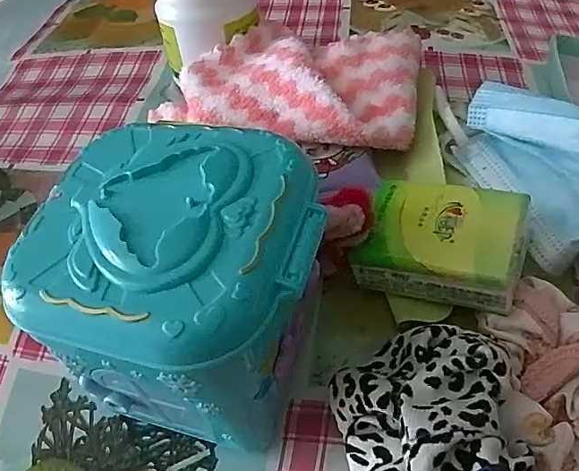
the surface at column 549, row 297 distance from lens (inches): 7.3
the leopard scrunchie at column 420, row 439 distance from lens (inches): 5.4
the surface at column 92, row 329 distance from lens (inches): 4.9
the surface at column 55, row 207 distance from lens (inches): 6.0
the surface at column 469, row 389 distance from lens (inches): 5.9
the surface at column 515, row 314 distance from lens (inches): 7.3
